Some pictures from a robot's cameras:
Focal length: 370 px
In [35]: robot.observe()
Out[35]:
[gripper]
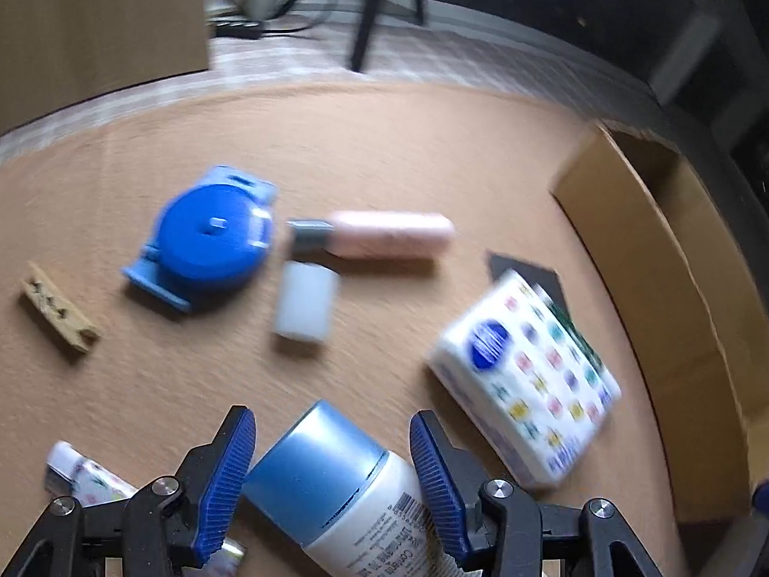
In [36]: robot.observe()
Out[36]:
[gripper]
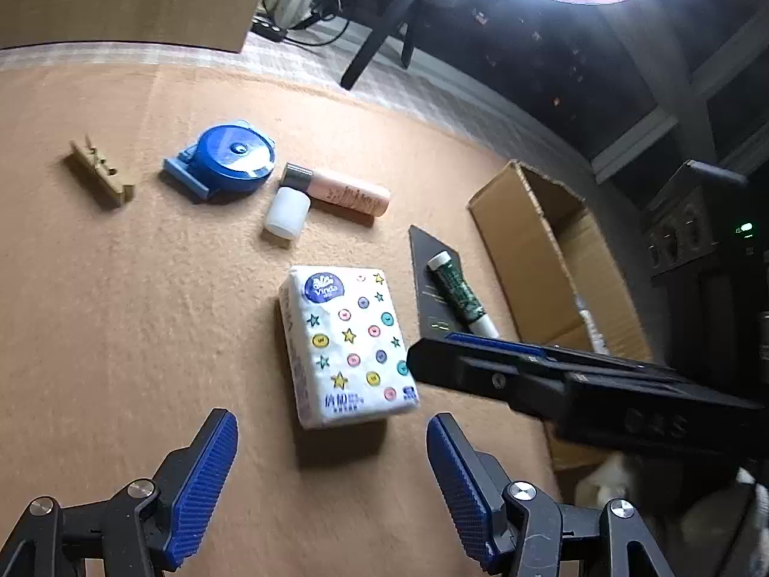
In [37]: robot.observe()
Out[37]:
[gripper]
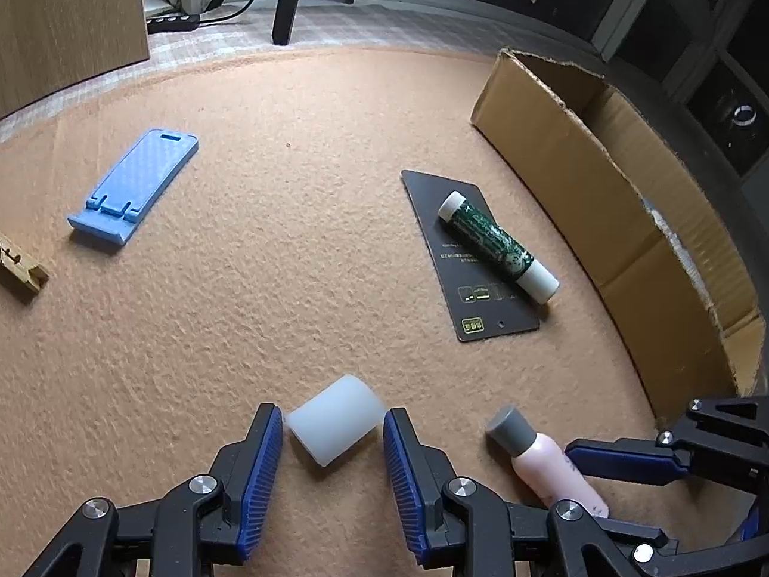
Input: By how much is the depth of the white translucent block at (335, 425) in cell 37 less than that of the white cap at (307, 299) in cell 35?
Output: 0.025m.
